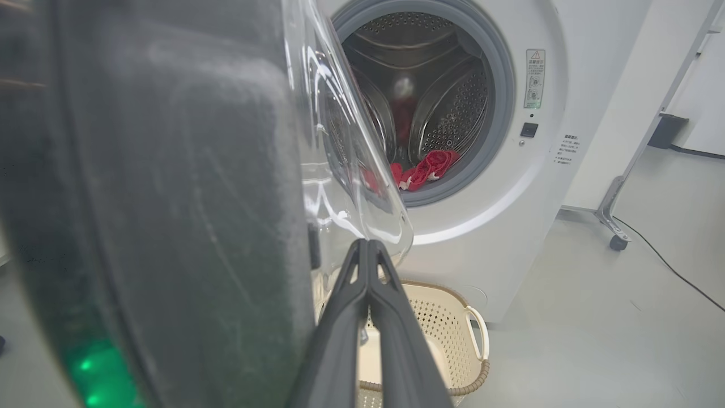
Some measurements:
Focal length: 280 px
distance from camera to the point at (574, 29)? Roughly 34.0 centimetres.
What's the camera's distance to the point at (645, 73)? It's roughly 83.2 centimetres from the lens.
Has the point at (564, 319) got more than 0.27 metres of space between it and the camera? yes
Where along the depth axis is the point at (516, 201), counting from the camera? The point at (516, 201) sits about 46.1 centimetres away.
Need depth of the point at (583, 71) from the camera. Its depth is about 36.1 centimetres.
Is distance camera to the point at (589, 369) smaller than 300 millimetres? no
